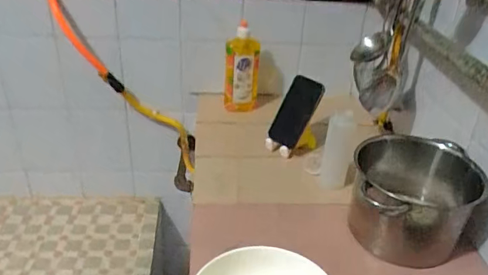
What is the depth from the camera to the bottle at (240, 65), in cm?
101.1
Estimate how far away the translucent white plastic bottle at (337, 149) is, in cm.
83.4
